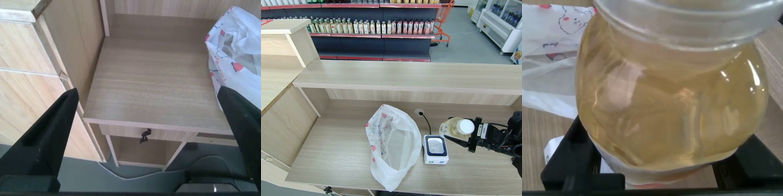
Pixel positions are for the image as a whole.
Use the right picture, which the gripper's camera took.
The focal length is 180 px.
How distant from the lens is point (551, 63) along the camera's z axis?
0.34m

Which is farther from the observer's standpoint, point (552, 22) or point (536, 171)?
point (552, 22)

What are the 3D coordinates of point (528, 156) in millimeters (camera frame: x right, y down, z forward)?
(-178, 84, 238)

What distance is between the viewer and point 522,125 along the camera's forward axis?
254 millimetres

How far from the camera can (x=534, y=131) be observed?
0.26 m

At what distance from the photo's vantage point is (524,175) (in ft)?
0.74

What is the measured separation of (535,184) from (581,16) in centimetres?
31.4

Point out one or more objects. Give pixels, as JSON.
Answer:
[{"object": "bottle", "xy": [668, 98]}]

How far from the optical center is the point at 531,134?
0.26 m

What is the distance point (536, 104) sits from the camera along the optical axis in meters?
0.25

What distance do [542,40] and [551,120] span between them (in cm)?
16.2

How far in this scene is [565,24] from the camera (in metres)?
0.34

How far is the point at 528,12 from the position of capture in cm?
27.2

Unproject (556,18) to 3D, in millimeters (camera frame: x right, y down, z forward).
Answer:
(-180, -150, 314)

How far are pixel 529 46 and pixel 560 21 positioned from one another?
0.08 meters
